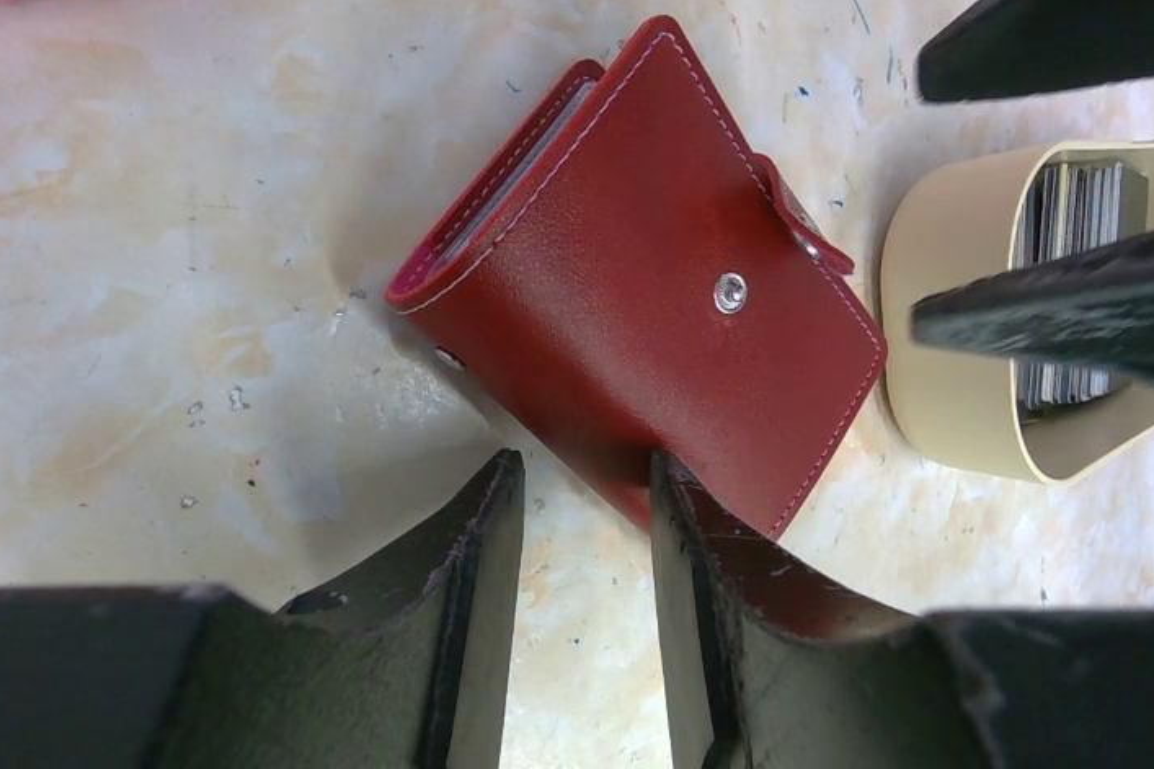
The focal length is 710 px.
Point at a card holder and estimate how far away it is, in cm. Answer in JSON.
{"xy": [640, 304], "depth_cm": 13.7}
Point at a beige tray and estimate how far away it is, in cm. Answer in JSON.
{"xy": [949, 247], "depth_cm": 19.7}
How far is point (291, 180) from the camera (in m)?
0.126
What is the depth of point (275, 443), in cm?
12.7
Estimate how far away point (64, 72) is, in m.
0.107
